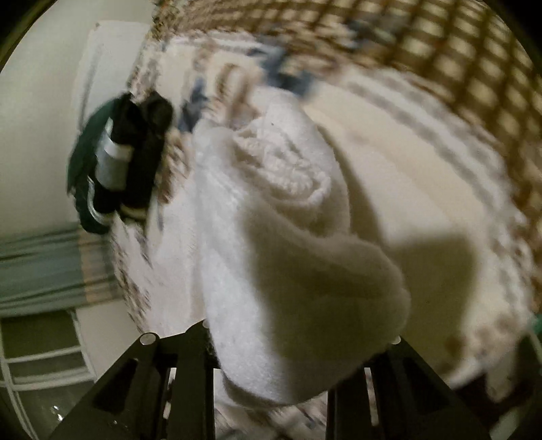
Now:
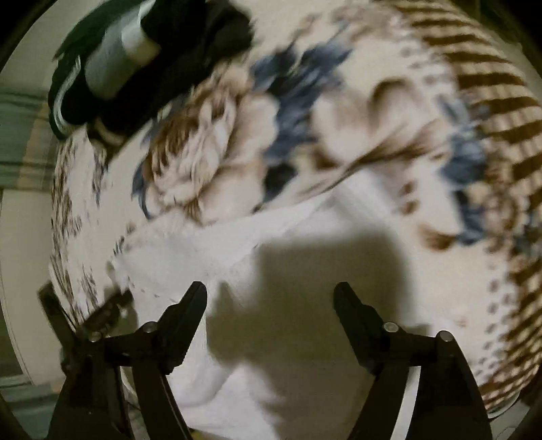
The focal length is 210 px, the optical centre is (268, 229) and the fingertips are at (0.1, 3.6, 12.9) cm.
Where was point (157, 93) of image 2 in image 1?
[147, 172]
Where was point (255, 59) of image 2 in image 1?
[176, 119]
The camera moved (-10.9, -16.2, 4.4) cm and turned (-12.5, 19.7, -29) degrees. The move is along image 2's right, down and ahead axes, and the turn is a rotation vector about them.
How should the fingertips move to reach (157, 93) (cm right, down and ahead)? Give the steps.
Same point in image 1: (147, 172)
Lens distortion: too large to triangulate
Estimated depth ≈ 19.6 cm
Right of the camera ≈ -14.2 cm
Down from the camera ≈ -17.4 cm
From the fingertips = (right, down, depth) - fingertips = (-14.2, -17.4, 19.6) - (0.1, 3.6, 12.9) = (-14.3, -21.0, 6.7) cm
Between the fingers? no
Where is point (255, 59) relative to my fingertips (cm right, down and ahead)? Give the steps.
Same point in image 1: (176, 119)
Lens distortion: too large to triangulate
Estimated depth ≈ 16.1 cm
Right of the camera ≈ -1.4 cm
Down from the camera ≈ -17.5 cm
From the fingertips = (right, down, depth) - fingertips = (-1.4, -17.5, 16.1) - (0.1, 3.6, 12.9) = (-1.5, -21.1, 3.2) cm
Between the fingers? no
